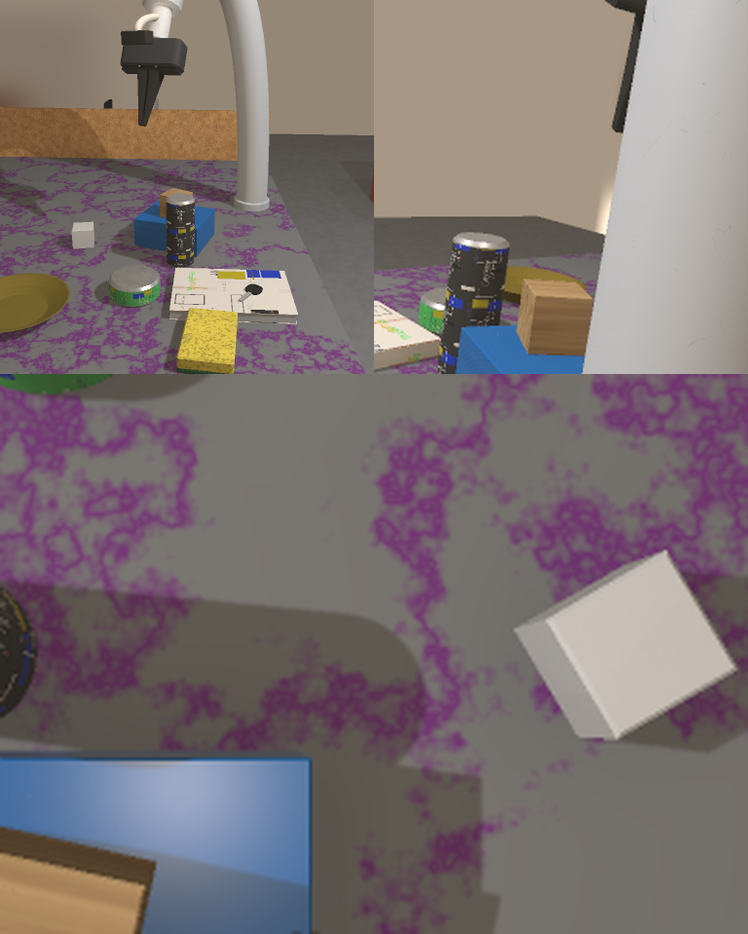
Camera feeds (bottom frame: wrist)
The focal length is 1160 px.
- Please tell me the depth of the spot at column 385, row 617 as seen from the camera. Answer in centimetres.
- 40.1 cm
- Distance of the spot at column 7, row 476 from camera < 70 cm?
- yes
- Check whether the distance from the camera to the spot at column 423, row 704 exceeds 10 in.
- yes
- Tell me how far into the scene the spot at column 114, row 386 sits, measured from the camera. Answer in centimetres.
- 39.3 cm
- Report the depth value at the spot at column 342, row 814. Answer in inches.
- 15.6 in
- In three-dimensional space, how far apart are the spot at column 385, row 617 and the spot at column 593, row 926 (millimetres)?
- 124 mm
